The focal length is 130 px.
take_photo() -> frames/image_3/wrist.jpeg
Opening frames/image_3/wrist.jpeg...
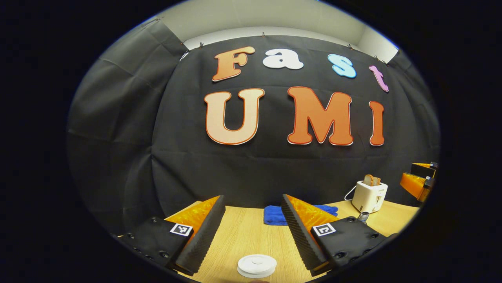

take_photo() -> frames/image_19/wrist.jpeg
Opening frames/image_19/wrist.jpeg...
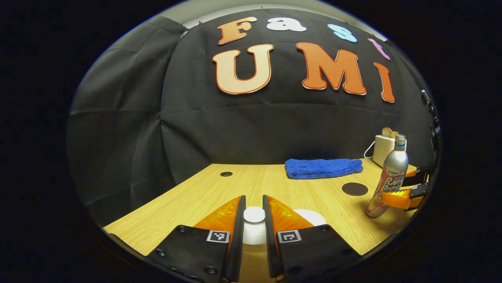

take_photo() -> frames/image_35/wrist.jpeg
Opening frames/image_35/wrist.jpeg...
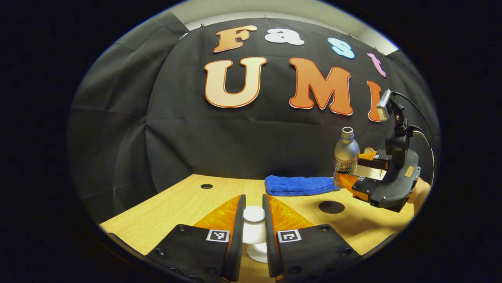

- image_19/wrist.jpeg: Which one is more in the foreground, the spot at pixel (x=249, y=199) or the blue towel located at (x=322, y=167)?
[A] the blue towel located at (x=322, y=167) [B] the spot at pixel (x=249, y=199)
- [B] the spot at pixel (x=249, y=199)
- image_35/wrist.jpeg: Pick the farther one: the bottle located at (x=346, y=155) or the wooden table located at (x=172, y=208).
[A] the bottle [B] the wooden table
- [B] the wooden table
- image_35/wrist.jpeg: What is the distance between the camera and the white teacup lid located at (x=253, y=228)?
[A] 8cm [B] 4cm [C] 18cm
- [A] 8cm
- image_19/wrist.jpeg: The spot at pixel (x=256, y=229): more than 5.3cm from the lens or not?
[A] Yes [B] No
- [A] Yes
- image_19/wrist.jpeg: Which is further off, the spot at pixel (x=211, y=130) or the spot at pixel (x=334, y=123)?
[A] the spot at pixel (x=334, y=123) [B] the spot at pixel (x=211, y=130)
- [B] the spot at pixel (x=211, y=130)
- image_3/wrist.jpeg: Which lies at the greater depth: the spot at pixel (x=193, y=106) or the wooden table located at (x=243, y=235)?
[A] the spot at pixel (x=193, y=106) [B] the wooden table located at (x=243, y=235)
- [A] the spot at pixel (x=193, y=106)
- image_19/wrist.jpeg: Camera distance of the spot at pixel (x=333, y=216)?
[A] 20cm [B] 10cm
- [A] 20cm
